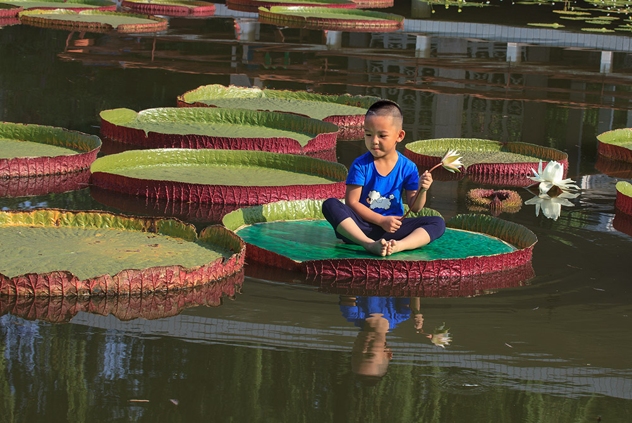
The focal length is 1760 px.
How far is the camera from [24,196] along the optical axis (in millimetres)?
10221

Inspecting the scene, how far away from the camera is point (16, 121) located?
47.1ft

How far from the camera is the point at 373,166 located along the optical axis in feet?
26.9

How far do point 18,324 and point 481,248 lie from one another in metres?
2.79

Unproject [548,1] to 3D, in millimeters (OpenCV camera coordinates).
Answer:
(5671, -5110, 42911)

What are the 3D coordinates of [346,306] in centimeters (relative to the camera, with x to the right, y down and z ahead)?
(12, 39, 712)

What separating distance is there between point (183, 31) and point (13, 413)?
2202cm

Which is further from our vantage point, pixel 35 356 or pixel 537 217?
pixel 537 217

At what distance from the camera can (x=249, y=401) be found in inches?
214

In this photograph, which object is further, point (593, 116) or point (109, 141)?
point (593, 116)

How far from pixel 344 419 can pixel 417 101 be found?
12.6m

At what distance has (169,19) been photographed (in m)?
30.0

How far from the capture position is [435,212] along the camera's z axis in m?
9.13

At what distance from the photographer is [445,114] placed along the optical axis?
16.6 m

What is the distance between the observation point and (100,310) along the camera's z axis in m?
6.68

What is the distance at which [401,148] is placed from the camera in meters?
14.1

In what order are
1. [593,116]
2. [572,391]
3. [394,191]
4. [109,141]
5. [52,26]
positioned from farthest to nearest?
[52,26] → [593,116] → [109,141] → [394,191] → [572,391]

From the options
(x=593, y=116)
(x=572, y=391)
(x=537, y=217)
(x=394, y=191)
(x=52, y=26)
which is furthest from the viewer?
(x=52, y=26)

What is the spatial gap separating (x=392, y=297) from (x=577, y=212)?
11.2 feet

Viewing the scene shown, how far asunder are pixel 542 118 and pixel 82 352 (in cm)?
1129

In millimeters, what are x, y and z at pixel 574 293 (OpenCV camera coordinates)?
(1110, 353, 7579)

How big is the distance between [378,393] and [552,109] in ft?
40.7

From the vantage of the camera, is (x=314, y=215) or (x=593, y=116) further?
(x=593, y=116)
